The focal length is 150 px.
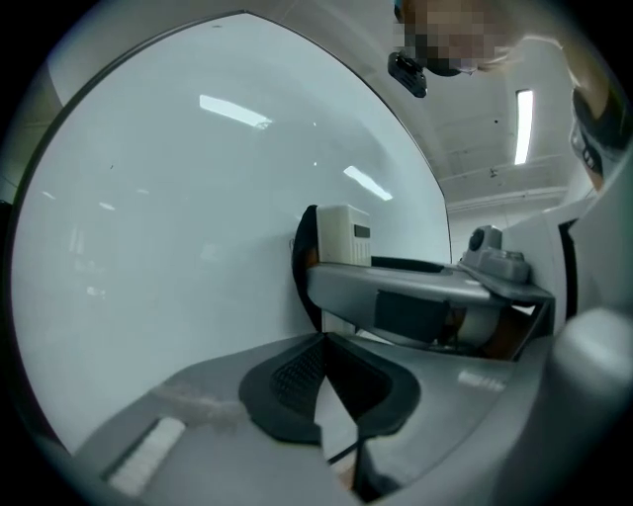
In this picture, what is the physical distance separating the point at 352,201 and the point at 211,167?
0.174 meters

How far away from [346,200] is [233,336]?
0.203m

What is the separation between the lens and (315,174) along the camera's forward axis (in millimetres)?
166

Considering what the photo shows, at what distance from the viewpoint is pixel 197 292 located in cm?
9.5

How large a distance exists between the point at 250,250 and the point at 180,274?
60 millimetres

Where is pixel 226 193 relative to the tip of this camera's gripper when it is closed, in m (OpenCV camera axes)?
(-0.086, -0.105, 0.000)

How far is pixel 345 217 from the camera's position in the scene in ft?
0.431

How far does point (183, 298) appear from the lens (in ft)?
0.288

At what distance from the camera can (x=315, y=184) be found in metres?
0.165

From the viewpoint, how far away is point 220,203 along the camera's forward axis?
0.107 metres

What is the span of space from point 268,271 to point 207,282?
2.07 inches

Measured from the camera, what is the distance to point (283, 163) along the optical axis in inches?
5.59

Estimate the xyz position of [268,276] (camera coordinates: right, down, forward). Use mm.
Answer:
(-46, 20, 131)

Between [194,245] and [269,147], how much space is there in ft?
0.392

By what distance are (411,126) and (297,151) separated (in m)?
3.233

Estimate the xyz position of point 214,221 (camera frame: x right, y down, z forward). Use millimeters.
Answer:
(-84, -26, 104)

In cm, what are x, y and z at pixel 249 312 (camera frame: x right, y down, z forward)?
(-6.1, 5.2, 11.9)

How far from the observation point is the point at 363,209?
8.55 inches

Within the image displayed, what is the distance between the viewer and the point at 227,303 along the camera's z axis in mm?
109
